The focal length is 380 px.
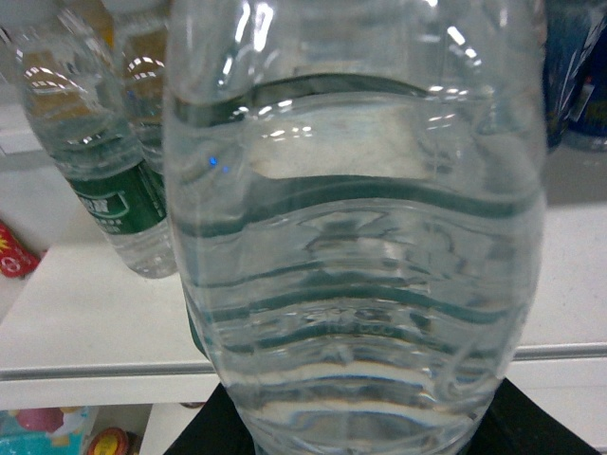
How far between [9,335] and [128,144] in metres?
0.208

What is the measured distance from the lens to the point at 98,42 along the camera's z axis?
219 millimetres

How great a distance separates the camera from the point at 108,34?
0.216 m

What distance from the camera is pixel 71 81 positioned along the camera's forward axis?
22.5 centimetres

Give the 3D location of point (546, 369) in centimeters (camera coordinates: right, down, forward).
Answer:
(16.6, 9.3, 26.4)

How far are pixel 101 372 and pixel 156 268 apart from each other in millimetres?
92

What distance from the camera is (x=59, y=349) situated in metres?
0.305

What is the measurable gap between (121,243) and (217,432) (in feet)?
0.908

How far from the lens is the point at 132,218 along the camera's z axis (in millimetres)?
287

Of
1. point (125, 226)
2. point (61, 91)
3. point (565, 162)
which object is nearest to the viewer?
point (61, 91)

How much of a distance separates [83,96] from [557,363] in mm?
357

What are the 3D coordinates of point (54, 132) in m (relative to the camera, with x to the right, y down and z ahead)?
(-0.163, -0.067, 0.238)

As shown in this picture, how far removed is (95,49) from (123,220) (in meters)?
0.119

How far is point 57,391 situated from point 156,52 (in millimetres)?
266

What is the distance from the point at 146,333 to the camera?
1.005ft

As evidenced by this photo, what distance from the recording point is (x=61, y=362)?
11.65 inches

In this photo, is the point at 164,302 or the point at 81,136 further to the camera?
the point at 164,302

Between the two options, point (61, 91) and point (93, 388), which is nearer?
point (61, 91)

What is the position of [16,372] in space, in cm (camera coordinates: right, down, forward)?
(-23.2, 10.6, 29.7)

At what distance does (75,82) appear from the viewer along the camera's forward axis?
22.6 centimetres

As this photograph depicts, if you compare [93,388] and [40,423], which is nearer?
[93,388]

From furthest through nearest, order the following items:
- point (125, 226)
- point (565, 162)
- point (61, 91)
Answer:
point (565, 162), point (125, 226), point (61, 91)

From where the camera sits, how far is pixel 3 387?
11.62 inches
